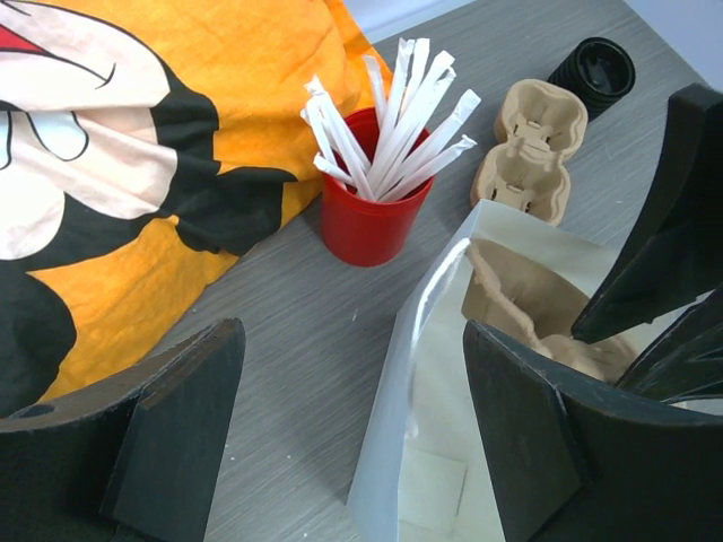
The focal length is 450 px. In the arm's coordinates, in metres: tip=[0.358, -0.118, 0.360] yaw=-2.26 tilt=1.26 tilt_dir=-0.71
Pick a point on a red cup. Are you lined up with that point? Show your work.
Red cup: pixel (365, 232)
Spot straight below the gripper: (331, 410)
Error right in the picture ≈ 0.027 m
Error up in the picture ≈ 0.162 m
Picture right, in the arm's axes = (cos(yaw), sin(yaw)) = (cos(-2.26), sin(-2.26)) = (-0.636, -0.772)
Picture up, in the arm's axes = (-sin(yaw), cos(yaw)) = (0.772, -0.636)
Move = error right × picture right + error up × picture up = 0.027 × (-0.636, -0.772) + 0.162 × (0.772, -0.636) = (0.108, -0.124) m
New position = tip + move = (0.358, -0.118) + (0.108, -0.124) = (0.466, -0.242) m
Length of the move = √(0.108² + (-0.124)²) = 0.164 m
Lined up (within 0.02 m)? 0.164 ≥ 0.02, so no
